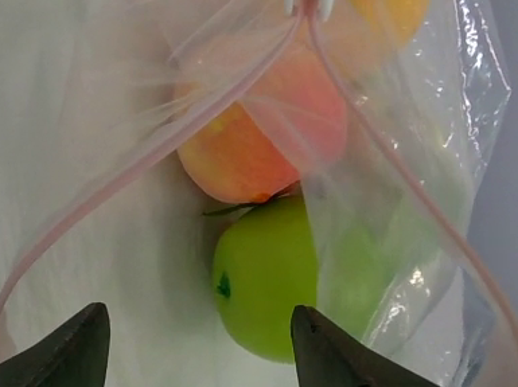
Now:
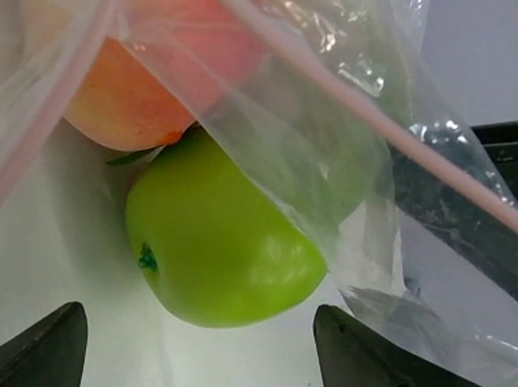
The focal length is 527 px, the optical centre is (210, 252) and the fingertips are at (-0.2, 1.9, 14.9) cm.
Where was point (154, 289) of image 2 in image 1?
[223, 320]
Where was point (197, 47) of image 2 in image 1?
[300, 129]
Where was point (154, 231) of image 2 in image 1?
[233, 264]
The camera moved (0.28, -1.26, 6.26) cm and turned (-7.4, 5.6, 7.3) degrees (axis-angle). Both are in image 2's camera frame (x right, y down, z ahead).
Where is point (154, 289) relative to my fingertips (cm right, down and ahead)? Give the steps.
Same point in image 1: (223, 320)
Lens distortion: small
Without the rotation = (223, 320) rotated by (7.4, -5.6, -7.3) degrees = (176, 253)
Shift in y = 253 - 289 = -36 px
Pixels from centre = 253 - 252 = 1 px
Depth = (focal length × move down - pixels from centre × move ahead) / shift = (527 × (-1.26) - 1 × 6.26) / (-36) = (-664.02 - 6.26) / (-36) = -670.28 / (-36) = 18.6 cm
Right of the camera = (x - centre x) × depth / focal length = (154 - 210) × 18.6 / 527 = -2.0 cm
Down from the camera = (y - centre y) × depth / focal length = (289 - 252) × 18.6 / 527 = 1.3 cm
Offset = (right, down, depth) - fingertips = (-2.0, 1.3, 18.6) - (-0.2, 1.9, 14.9) = (-1.8, -0.6, 3.7) cm
Between the fingers? no
